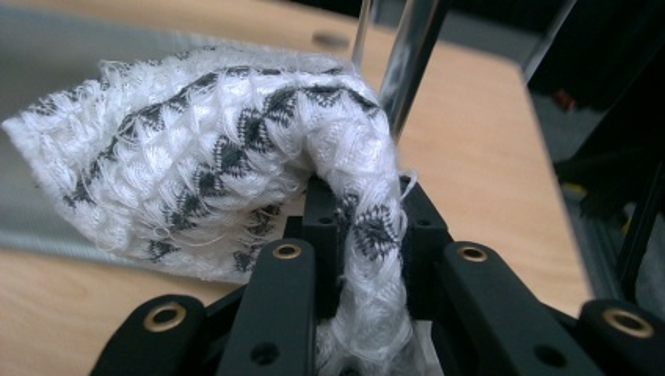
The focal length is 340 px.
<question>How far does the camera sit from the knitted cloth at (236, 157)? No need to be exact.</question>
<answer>~0.10 metres</answer>
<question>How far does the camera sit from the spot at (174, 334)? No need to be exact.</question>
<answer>~0.05 metres</answer>
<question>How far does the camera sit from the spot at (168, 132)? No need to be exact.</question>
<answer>~0.11 metres</answer>
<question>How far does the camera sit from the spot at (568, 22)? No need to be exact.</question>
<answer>~1.54 metres</answer>
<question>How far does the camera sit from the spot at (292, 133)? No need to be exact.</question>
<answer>~0.09 metres</answer>
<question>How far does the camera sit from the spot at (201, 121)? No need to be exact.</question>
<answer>~0.10 metres</answer>
